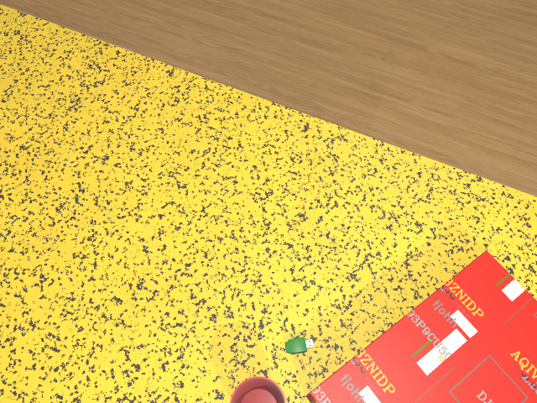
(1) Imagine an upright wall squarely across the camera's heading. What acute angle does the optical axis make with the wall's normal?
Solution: About 62 degrees
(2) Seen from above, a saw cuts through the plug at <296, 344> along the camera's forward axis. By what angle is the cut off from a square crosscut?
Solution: About 10 degrees
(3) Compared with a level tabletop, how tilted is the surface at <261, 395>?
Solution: About 0 degrees
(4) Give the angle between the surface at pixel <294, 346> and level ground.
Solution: About 3 degrees
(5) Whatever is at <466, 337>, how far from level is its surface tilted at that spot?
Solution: About 0 degrees
